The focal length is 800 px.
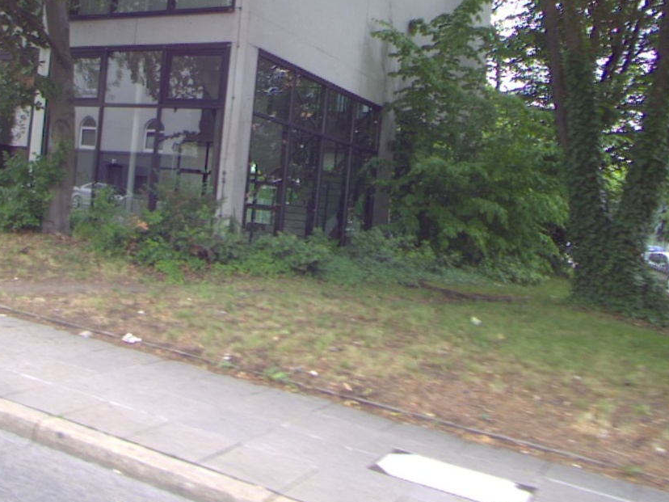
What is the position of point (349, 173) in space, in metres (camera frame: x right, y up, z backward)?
(0.30, 1.71, -18.34)

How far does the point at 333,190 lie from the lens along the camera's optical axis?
2018 cm

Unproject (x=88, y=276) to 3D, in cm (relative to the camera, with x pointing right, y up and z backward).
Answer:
(-295, -30, -927)

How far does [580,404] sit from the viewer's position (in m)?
6.25

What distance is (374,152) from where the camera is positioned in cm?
2312

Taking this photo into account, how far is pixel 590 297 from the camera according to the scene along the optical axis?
43.9 ft

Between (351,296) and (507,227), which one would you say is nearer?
(351,296)

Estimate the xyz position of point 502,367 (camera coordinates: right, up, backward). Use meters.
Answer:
(1.39, -0.94, -7.10)

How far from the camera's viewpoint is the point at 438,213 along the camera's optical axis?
59.8ft

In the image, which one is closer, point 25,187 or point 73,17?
point 25,187

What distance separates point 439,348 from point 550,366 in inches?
37.5

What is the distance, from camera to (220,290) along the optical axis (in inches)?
377

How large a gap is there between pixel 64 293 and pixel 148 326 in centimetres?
138

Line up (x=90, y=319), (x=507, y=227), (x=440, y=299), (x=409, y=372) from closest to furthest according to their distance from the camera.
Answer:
1. (x=409, y=372)
2. (x=90, y=319)
3. (x=440, y=299)
4. (x=507, y=227)

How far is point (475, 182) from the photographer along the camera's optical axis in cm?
2150

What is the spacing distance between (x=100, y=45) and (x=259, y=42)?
10.9ft

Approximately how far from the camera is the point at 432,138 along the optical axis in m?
19.1

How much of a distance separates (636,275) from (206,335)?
8.22 m

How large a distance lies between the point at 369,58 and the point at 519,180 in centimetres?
434

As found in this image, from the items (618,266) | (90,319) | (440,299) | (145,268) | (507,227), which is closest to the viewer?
(90,319)

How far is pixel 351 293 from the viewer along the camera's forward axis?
1085cm

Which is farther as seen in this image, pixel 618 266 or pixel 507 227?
pixel 507 227

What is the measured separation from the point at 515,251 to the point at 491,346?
11.7 meters
